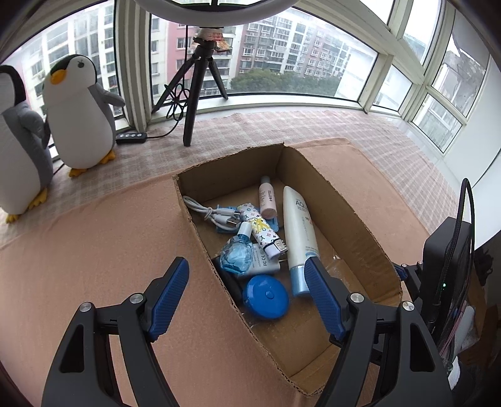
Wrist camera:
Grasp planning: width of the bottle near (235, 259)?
around 27 mm
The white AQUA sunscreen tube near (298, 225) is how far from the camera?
around 211 mm
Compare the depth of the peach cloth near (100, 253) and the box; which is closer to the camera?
the box
